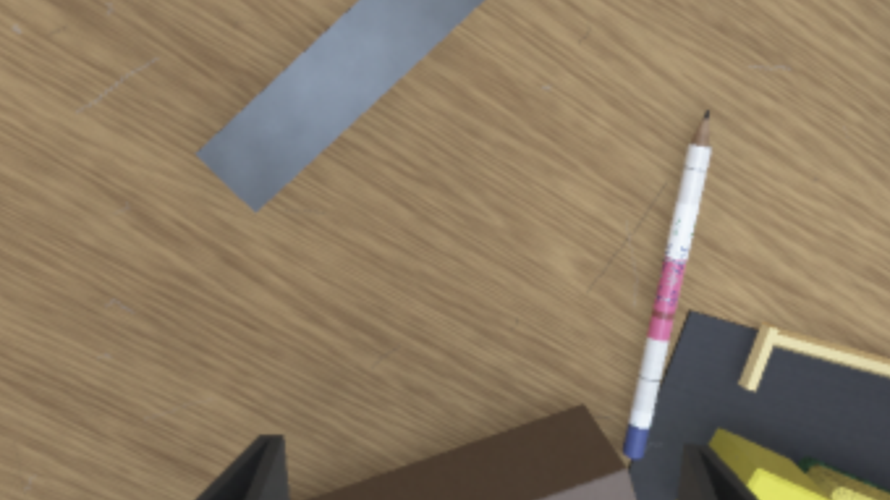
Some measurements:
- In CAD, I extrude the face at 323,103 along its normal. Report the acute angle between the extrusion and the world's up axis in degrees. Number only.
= 0
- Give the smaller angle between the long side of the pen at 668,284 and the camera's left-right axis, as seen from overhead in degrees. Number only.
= 81
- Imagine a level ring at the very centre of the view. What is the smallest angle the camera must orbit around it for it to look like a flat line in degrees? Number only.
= 74
